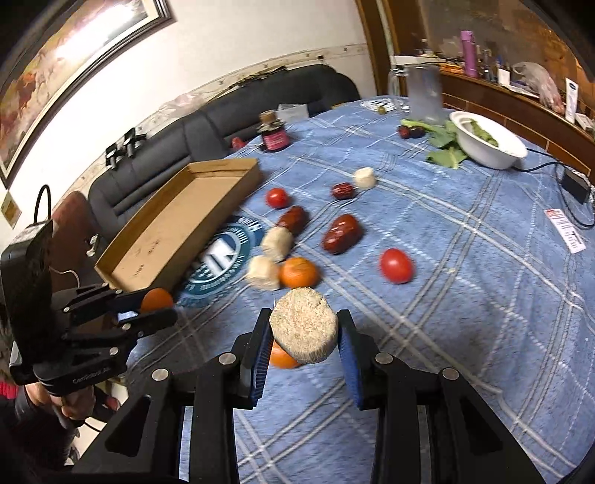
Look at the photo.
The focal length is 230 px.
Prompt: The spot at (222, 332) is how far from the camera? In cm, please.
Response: 20.9cm

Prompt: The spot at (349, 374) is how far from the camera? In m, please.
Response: 0.077m

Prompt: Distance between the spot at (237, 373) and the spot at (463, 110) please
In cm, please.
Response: 113.5cm

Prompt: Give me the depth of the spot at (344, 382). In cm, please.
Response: 15.5cm

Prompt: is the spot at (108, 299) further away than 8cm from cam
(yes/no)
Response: yes

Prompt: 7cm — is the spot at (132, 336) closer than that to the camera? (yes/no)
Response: no

